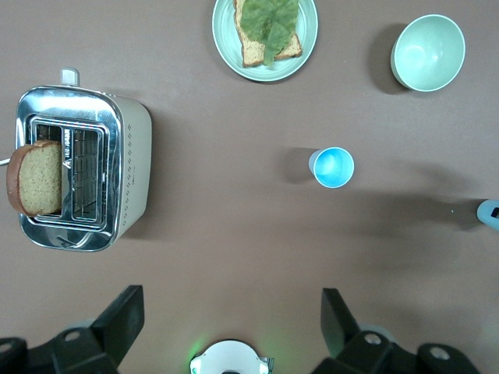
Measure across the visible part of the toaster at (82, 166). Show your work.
True size ~ 25.0 cm
Edges: (80, 251), (85, 89)
Size in pixels = sqrt((85 - 80)**2 + (251 - 89)**2) = 162 px
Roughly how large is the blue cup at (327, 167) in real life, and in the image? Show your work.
True size ~ 8.2 cm
Edges: (309, 167), (353, 167)
Size in pixels = 353 - 309 = 44 px
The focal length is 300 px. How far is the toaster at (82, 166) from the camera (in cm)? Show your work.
Distance = focal length * true size / size in pixels = 300 * 25.0 / 162 = 46.3 cm
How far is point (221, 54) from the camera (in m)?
0.568
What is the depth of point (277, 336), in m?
0.731
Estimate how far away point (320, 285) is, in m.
0.708
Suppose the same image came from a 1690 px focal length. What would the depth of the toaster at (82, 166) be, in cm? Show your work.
Distance = focal length * true size / size in pixels = 1690 * 25.0 / 162 = 260.8 cm
